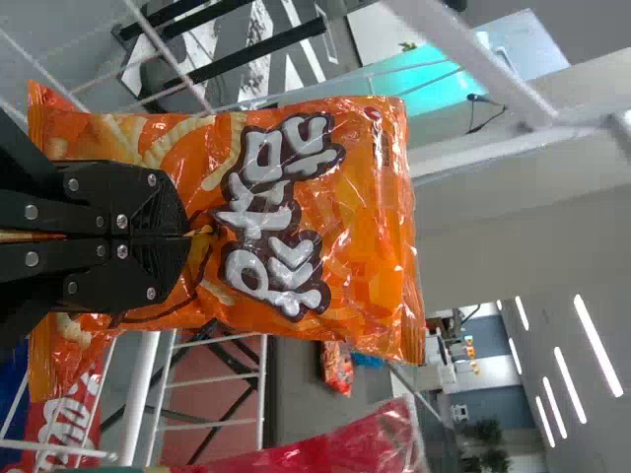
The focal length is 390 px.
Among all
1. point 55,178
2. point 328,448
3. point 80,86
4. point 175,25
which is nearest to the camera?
point 55,178

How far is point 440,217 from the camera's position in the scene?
5.172 ft

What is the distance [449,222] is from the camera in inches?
62.10

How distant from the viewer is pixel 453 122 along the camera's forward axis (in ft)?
5.557

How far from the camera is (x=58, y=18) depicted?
146.3 centimetres

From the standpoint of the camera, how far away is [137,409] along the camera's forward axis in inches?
10.08

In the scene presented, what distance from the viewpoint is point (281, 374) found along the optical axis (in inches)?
34.29

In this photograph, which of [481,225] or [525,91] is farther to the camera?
[481,225]

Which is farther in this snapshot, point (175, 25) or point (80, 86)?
point (175, 25)

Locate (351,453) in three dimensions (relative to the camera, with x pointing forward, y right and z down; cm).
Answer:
(18.3, 1.5, 10.4)

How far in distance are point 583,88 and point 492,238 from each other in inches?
28.46

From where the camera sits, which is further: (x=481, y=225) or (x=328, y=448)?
(x=481, y=225)

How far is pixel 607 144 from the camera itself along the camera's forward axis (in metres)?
1.415

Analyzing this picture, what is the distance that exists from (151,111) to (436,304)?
5.482 ft

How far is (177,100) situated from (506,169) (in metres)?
1.614

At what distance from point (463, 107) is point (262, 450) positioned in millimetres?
1758

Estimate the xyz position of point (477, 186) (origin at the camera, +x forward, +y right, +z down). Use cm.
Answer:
(152.0, 61.9, -18.7)

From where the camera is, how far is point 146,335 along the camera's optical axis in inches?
11.27

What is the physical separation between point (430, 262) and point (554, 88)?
0.914m

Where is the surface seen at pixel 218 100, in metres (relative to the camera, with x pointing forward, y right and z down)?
(2.522, -0.660, -0.876)

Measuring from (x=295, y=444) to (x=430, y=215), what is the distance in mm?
1472

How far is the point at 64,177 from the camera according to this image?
0.346 feet

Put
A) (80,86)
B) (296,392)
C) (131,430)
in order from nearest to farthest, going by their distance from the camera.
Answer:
(131,430) < (296,392) < (80,86)
